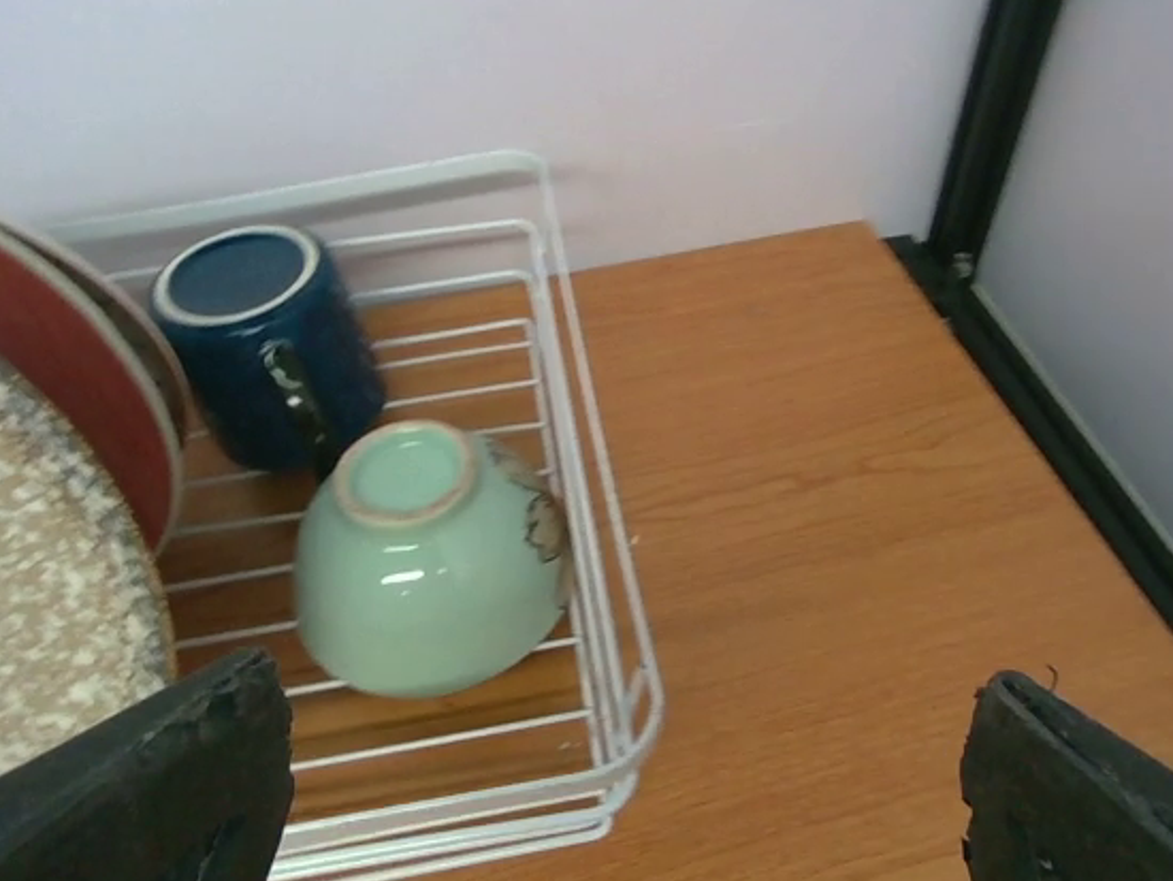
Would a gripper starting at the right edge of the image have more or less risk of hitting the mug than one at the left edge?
less
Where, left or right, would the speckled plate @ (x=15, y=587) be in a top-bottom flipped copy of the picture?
left
